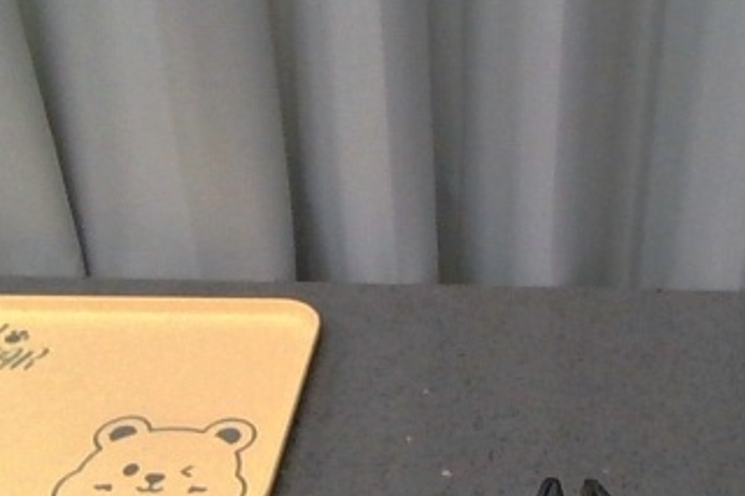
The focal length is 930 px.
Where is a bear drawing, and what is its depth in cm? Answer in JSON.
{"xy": [150, 476], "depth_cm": 51.9}
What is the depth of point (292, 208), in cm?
71.2
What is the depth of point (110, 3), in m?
0.607
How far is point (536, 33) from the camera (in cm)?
62.4
